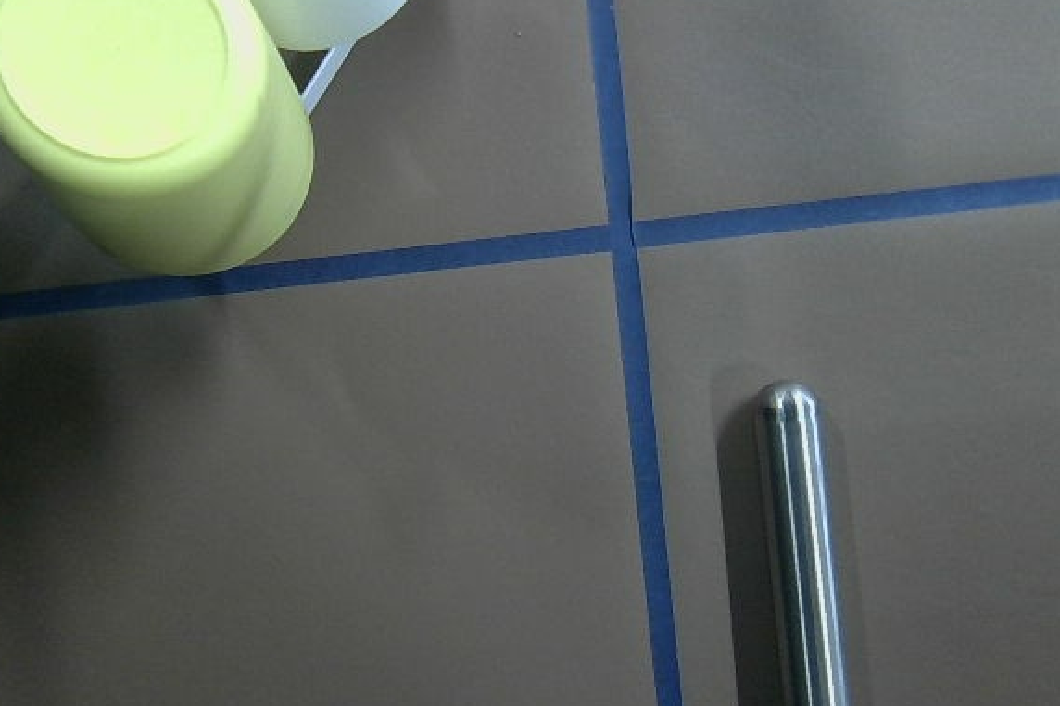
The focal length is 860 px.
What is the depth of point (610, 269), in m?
0.324
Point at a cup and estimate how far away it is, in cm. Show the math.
Location: (132, 78)
Endpoints: (42, 180), (250, 7)
Span in pixels = √((250 - 42)² + (180 - 7)²) = 271 px
Real span ≈ 5.5 cm
Depth = focal length × real span / span in pixels = 860 × 5.5 / 271 = 17.5 cm
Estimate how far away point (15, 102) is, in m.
0.168
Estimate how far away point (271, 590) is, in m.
0.337
